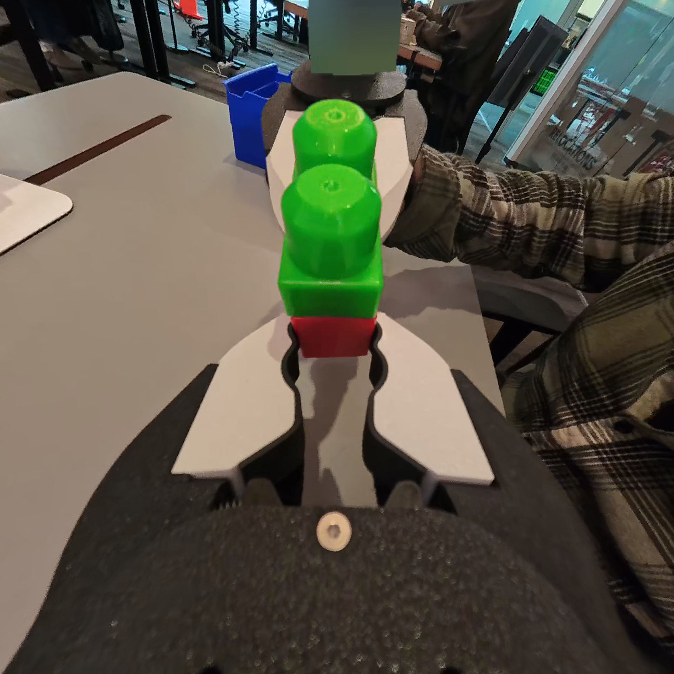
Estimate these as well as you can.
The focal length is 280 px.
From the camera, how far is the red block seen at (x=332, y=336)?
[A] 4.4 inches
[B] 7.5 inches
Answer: [A] 4.4 inches
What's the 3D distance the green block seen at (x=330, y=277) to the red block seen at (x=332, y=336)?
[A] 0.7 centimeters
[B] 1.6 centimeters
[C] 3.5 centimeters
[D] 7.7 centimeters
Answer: [C] 3.5 centimeters
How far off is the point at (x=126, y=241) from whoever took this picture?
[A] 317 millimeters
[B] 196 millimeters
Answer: [A] 317 millimeters
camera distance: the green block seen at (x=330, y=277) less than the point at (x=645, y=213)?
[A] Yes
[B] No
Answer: [A] Yes
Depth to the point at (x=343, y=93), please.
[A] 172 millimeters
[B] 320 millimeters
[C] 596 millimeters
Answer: [A] 172 millimeters
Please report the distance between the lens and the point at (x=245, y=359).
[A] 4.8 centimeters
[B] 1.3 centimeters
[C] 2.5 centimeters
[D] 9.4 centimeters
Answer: [D] 9.4 centimeters
